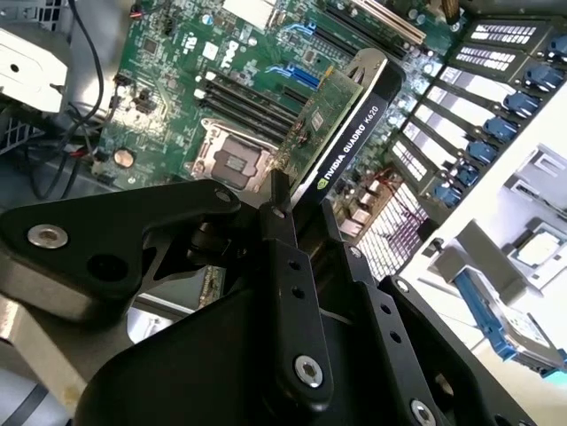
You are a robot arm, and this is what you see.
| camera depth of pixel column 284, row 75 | 0.347 metres. |
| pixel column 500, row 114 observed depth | 0.257 metres. |
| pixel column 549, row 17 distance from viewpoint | 0.239 metres. |
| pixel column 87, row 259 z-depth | 0.066 metres. |
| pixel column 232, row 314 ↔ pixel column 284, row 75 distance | 0.313 metres. |
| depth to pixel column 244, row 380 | 0.064 metres. |
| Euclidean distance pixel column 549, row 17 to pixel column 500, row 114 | 0.067 metres. |
